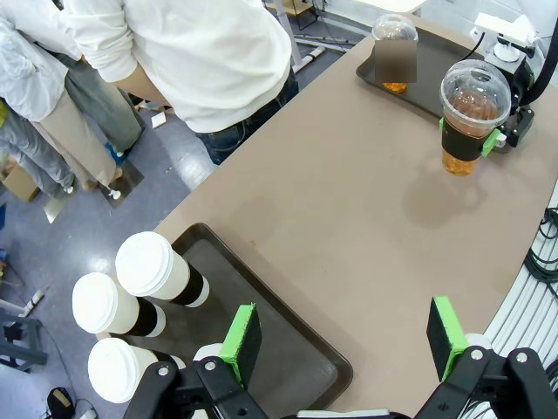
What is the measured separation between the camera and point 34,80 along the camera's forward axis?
1129 mm

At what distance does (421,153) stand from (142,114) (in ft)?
7.17

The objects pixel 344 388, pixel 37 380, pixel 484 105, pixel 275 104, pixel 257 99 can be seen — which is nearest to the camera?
pixel 484 105

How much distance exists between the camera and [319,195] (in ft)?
1.89

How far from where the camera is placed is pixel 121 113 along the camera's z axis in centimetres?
177.1

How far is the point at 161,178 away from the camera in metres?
1.84

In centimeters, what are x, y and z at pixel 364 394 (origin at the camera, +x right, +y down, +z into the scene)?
(13.0, 27.2, 41.1)

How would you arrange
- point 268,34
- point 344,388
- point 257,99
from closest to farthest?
point 344,388
point 268,34
point 257,99

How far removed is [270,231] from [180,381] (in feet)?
1.55

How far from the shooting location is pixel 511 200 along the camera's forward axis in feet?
1.58

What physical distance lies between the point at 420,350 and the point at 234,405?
17.33 inches

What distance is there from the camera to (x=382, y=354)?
1.419 ft

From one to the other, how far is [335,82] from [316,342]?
56.4cm

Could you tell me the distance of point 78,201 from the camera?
195.7 centimetres

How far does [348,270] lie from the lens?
504 millimetres

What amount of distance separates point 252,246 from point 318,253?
0.390ft

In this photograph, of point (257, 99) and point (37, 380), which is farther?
point (37, 380)

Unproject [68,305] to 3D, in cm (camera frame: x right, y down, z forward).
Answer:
(-129.2, 56.3, 158.5)

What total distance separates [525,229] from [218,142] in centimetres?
71.9

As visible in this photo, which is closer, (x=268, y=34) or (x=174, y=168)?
(x=268, y=34)

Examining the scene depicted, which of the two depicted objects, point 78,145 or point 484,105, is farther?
point 78,145

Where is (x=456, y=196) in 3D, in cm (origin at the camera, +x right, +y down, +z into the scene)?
(32.2, -3.1, 51.2)

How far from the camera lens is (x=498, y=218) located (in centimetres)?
47.5
